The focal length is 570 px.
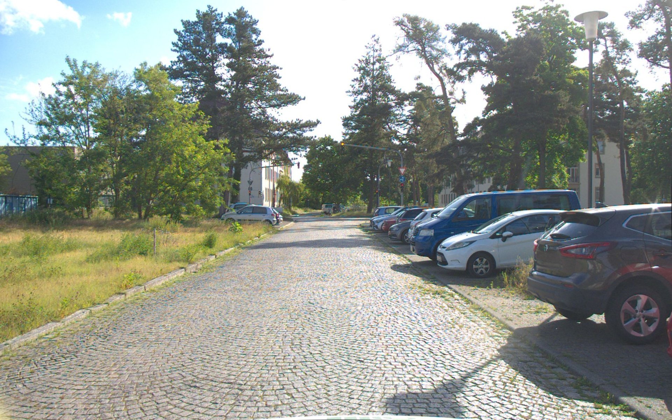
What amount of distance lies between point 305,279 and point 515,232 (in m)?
4.99

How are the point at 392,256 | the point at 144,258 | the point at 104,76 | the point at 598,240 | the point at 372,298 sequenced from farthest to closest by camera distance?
the point at 104,76
the point at 392,256
the point at 144,258
the point at 372,298
the point at 598,240

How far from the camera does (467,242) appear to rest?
13.2 meters

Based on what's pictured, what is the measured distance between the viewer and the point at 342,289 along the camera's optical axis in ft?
35.1

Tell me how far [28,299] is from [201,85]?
5336cm

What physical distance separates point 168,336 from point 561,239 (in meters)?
5.05

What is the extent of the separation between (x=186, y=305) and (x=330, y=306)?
238 cm

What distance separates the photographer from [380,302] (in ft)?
29.7

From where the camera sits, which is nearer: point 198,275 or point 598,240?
point 598,240

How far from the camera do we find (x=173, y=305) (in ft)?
30.0

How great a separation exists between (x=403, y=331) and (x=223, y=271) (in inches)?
321

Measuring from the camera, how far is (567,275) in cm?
706

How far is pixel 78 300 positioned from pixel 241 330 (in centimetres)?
312

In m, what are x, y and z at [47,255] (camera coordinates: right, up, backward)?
(-7.16, -1.13, -13.75)

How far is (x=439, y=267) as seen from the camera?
15.0 meters

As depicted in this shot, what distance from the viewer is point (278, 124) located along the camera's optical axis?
62.3 m

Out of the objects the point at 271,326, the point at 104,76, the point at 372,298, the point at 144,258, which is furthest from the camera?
the point at 104,76

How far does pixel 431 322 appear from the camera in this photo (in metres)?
7.61

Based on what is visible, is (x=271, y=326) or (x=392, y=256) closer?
(x=271, y=326)

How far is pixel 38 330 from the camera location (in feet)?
23.4

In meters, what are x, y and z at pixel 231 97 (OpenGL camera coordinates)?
(-10.49, 9.93, -54.09)

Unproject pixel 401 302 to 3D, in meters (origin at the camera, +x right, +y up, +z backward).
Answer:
(0.99, -1.51, -9.28)

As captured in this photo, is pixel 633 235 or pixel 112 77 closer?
pixel 633 235
